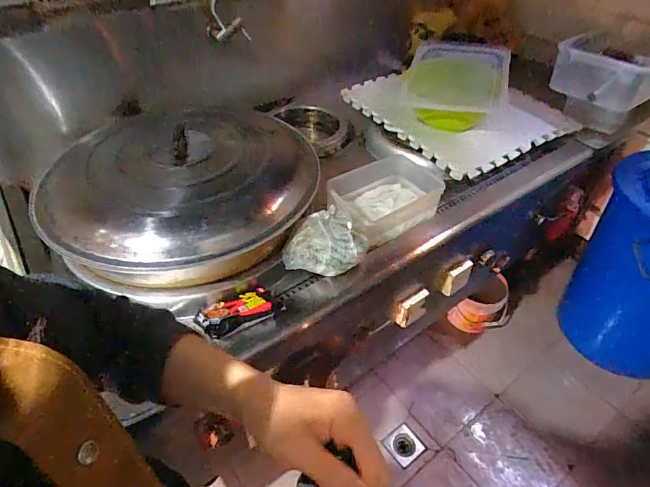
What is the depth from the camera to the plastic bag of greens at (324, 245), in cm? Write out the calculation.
Edge pixels: (282, 251), (367, 251)
Actual size parallel to the image plane: about 17.9 cm
Size in the image = 367 - 282 = 85 px
Focal length: about 420 px
Distance from the camera = focal length * actual size / size in the image = 420 * 17.9 / 85 = 88.4 cm
